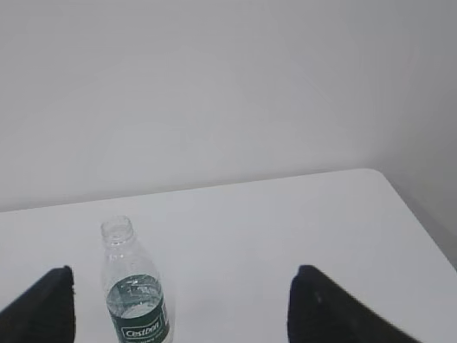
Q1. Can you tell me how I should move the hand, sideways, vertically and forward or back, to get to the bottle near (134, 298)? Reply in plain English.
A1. 3.8cm to the left, 19.1cm down and 23.4cm forward in the gripper frame.

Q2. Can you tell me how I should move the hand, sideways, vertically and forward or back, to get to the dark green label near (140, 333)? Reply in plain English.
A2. 3.4cm to the left, 23.7cm down and 23.6cm forward in the gripper frame.

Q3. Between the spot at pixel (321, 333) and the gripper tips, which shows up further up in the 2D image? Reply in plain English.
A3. In the 2D image, the gripper tips appear further up.

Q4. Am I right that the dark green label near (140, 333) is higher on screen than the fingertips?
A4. No.

